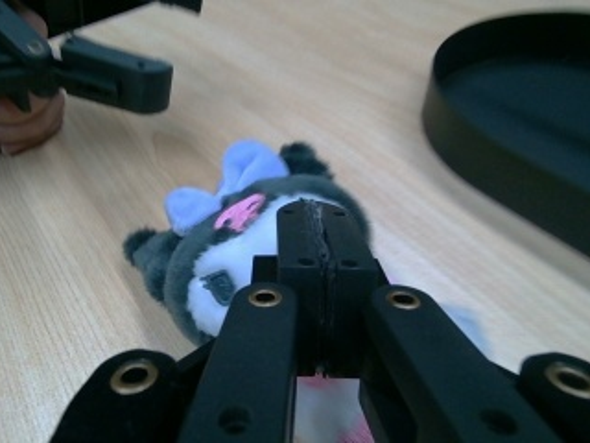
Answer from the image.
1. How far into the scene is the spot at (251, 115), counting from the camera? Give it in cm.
24.8
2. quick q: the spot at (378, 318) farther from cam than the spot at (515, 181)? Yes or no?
no
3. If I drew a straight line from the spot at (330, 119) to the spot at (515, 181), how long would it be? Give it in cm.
10.7
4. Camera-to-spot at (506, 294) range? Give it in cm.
15.8
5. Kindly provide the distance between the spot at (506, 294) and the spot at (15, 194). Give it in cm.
24.2
